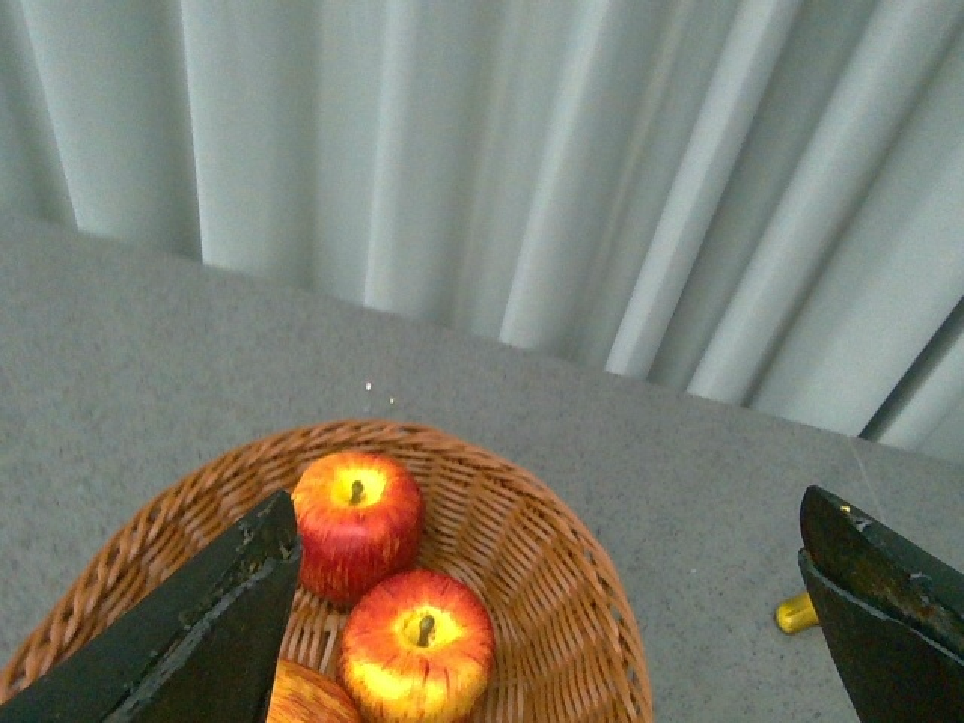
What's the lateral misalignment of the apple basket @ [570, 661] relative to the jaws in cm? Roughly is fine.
right: 3

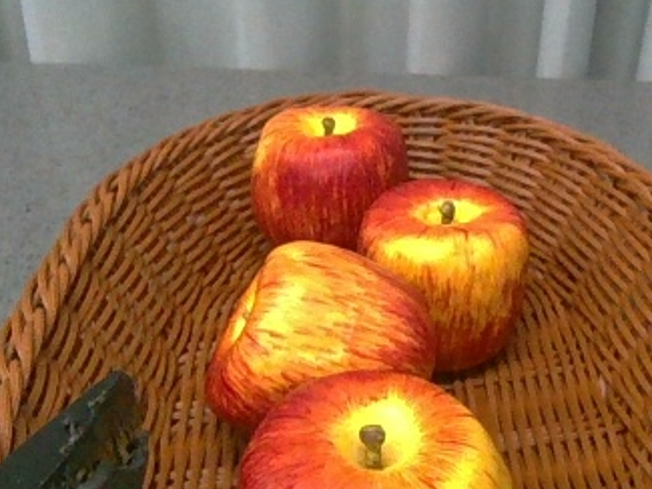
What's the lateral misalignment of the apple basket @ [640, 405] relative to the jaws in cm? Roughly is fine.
right: 8

